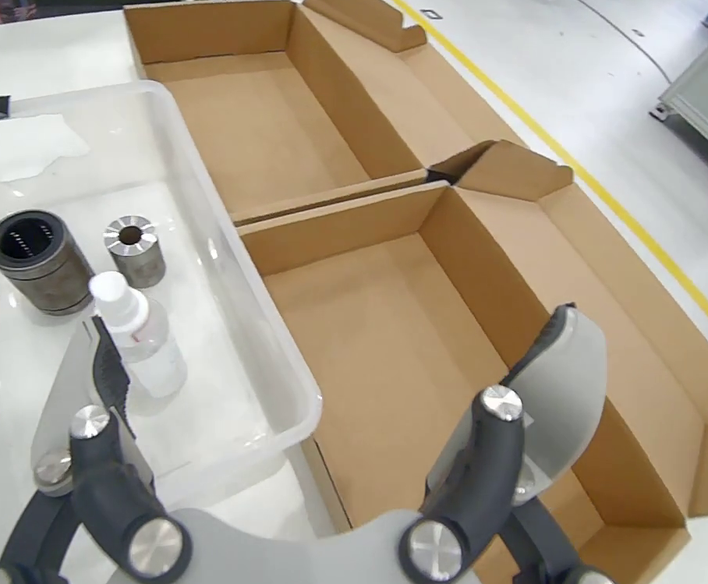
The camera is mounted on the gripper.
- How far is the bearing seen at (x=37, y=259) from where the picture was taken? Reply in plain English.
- It's roughly 0.222 metres from the lens.
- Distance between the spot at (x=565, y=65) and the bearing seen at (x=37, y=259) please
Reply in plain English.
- My estimate is 3.033 metres.
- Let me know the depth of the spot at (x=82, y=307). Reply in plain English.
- Maybe 0.279 metres.
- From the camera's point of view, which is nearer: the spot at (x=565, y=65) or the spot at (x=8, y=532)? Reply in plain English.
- The spot at (x=8, y=532) is closer to the camera.
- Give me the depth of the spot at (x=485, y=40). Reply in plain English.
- The camera is 2.233 metres from the spot at (x=485, y=40).
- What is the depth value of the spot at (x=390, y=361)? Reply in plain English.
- Close to 0.330 metres.
